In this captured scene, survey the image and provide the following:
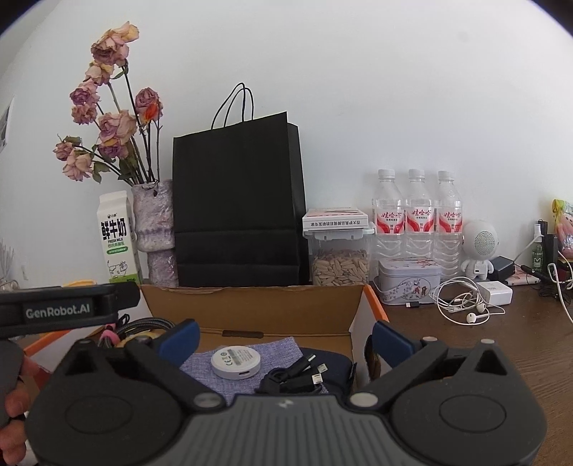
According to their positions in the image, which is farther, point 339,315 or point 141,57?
point 141,57

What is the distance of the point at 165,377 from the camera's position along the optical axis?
0.063m

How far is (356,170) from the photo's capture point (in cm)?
50.7

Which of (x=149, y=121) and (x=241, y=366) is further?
(x=149, y=121)

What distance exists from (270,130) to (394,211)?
267mm

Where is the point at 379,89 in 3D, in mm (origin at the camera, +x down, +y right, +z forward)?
(-356, 194, 455)

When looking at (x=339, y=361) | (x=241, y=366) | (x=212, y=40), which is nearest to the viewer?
(x=241, y=366)

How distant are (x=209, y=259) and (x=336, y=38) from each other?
0.565 m

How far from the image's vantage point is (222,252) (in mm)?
491

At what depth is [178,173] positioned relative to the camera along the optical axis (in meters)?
0.483

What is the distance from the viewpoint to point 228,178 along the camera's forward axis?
460 mm

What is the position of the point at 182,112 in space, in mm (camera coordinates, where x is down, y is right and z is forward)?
(-366, -262, 557)

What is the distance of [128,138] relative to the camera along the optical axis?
1.372 ft

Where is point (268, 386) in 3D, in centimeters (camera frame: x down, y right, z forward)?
(8.4, -1.2, 16.2)

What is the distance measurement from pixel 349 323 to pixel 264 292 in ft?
0.377

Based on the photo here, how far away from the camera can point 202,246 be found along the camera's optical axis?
0.500 metres

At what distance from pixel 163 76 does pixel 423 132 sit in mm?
668

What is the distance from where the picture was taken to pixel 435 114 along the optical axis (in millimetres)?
438

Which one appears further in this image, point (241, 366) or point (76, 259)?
point (76, 259)

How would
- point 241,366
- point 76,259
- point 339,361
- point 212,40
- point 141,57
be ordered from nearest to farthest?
point 241,366
point 339,361
point 212,40
point 141,57
point 76,259

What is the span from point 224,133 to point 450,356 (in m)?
0.491

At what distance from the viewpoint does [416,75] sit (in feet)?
1.397

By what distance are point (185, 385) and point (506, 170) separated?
0.673m
